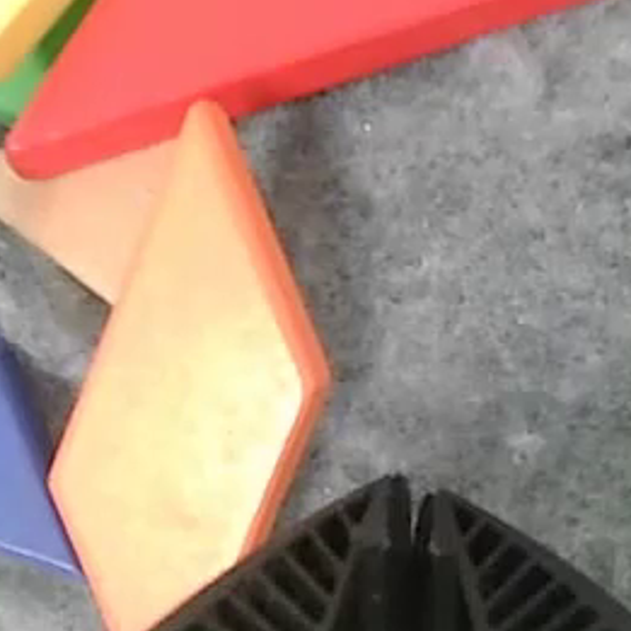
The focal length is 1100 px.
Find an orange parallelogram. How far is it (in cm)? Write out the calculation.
Location: (209, 380)
Endpoints: (100, 349), (309, 430)
Apparent size = sqrt((309 - 100)**2 + (430 - 349)**2) = 224 px
True size ~ 2.6 cm
Depth = focal length * true size / apparent size = 1100 * 2.6 / 224 = 12.8 cm
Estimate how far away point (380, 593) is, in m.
0.110
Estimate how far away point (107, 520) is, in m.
0.127
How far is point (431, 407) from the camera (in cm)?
14.0
